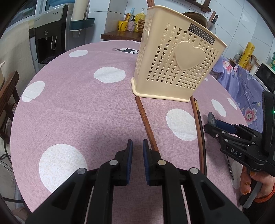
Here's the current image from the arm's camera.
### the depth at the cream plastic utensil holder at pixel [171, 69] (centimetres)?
Close to 15.0 centimetres.

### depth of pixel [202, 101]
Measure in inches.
Looks like 9.5 inches.

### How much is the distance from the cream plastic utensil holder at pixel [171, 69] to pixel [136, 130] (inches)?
Around 4.3 inches, point to point.

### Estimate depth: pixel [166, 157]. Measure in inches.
5.1 inches or so.

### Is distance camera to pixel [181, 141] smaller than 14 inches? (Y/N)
Y

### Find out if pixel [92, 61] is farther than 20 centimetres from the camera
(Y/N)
Y

